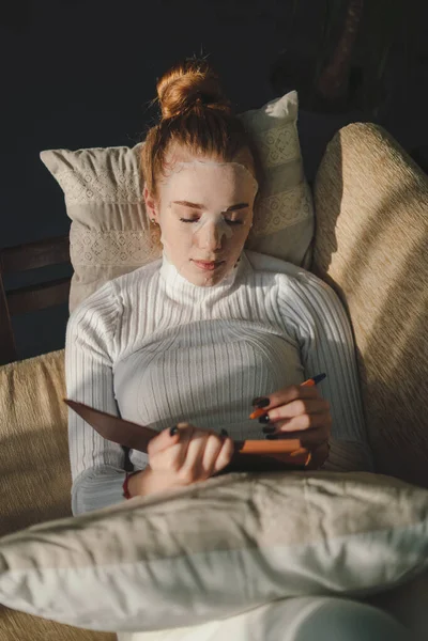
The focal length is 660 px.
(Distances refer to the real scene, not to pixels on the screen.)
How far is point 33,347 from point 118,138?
0.73 meters

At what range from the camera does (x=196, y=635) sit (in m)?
0.74

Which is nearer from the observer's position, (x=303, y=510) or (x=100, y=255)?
(x=303, y=510)

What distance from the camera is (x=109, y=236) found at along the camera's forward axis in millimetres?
1355

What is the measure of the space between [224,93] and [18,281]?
106 cm

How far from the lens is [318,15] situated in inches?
91.8

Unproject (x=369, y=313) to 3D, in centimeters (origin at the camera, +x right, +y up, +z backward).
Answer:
(29, 1, -125)

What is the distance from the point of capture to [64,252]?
1449 millimetres

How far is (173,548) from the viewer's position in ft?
2.21

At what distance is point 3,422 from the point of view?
1.37m

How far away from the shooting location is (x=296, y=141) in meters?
1.35

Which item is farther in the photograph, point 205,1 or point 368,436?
point 205,1

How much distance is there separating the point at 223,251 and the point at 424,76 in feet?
5.54

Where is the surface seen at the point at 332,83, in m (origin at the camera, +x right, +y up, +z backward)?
(0.38, 0.76, -2.12)

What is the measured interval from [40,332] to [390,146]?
125 cm

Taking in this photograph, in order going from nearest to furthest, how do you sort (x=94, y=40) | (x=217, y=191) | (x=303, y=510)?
(x=303, y=510), (x=217, y=191), (x=94, y=40)

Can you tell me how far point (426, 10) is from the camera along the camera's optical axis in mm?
2326

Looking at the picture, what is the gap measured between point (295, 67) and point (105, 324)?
4.75 ft

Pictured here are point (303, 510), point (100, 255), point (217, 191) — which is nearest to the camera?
point (303, 510)

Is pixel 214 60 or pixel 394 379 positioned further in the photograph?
pixel 214 60

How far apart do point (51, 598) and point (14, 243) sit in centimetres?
158

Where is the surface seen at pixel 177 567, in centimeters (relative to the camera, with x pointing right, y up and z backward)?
(-4, -25, -67)

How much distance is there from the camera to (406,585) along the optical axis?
0.74m
